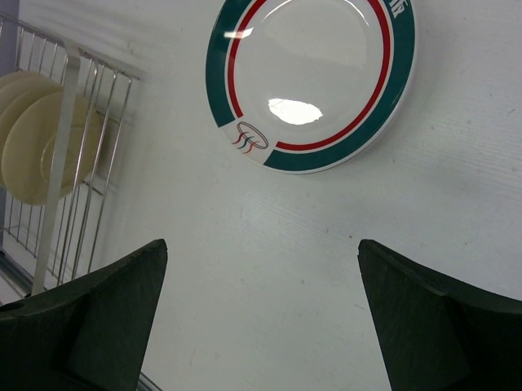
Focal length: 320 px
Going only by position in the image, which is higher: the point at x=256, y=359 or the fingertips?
the fingertips

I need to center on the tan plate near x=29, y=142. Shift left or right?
left

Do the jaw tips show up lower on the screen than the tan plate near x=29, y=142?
yes

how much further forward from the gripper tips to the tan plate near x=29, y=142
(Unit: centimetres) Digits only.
19.3

